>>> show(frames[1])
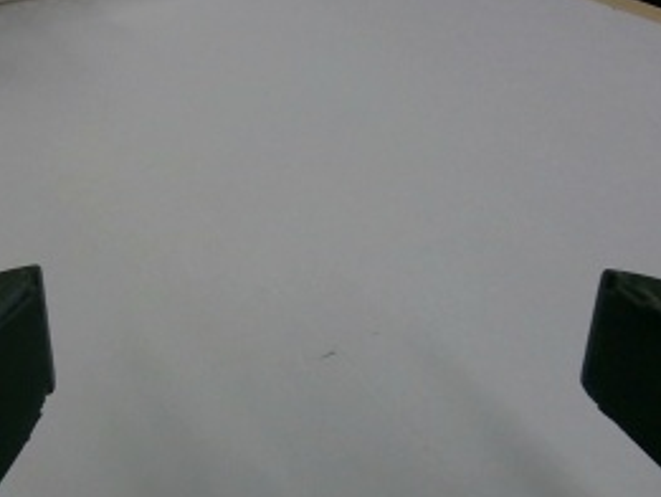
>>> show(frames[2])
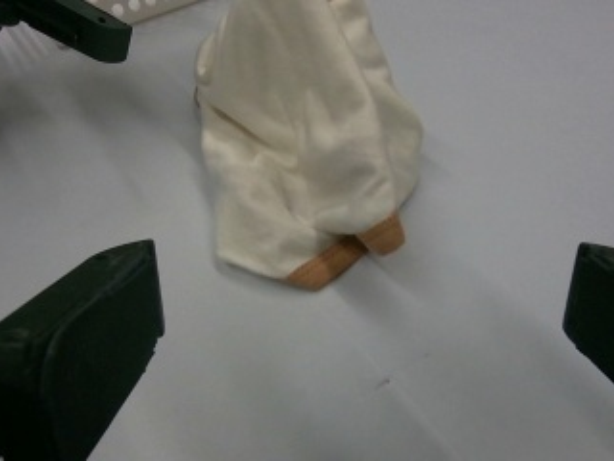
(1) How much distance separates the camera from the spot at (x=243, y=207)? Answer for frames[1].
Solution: Roughly 23.6 cm.
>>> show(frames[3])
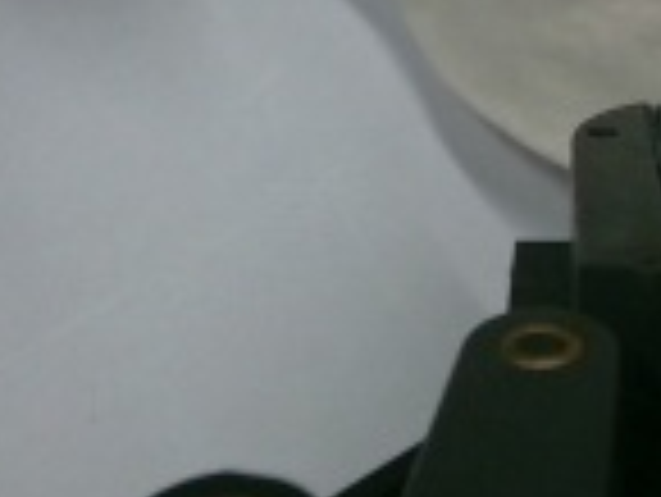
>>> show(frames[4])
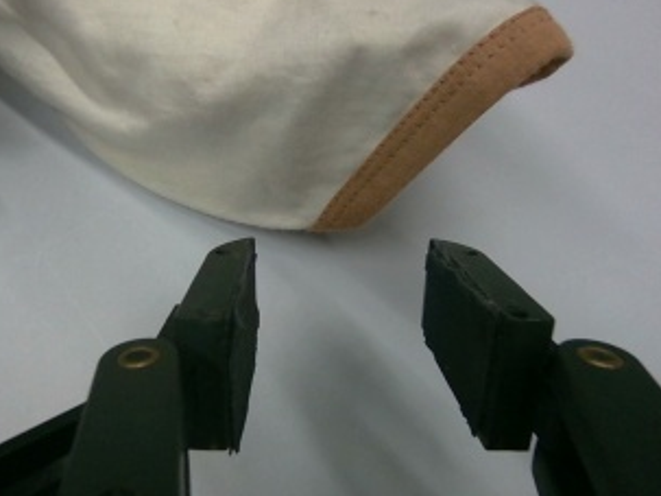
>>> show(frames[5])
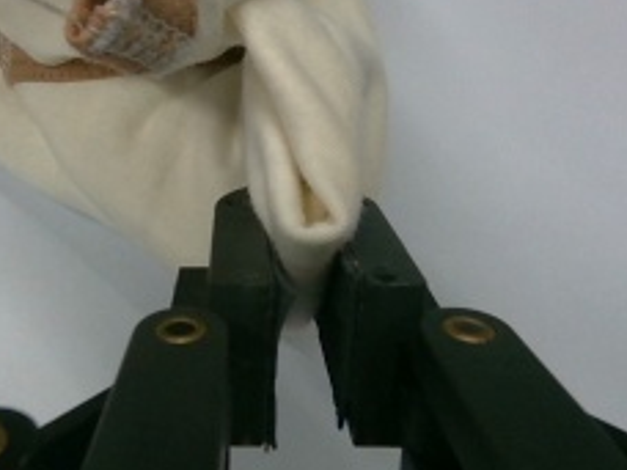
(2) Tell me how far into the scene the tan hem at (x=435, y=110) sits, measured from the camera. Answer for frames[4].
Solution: Approximately 10.2 cm.
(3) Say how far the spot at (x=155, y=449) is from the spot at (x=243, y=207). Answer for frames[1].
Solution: Approximately 11.2 cm.
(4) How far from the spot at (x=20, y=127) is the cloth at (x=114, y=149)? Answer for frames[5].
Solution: Looks like 3.5 cm.
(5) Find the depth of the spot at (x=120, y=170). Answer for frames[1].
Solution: Estimated at 24.6 cm.
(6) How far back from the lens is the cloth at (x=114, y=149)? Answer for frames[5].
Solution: The cloth at (x=114, y=149) sits about 11.7 cm away.
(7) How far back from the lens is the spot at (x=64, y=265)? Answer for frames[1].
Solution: 20.2 cm from the camera.
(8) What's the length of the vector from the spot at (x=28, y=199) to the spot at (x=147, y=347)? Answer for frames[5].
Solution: Roughly 8.9 cm.
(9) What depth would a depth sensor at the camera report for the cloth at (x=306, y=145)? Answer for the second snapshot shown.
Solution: I'd say 17.5 cm.
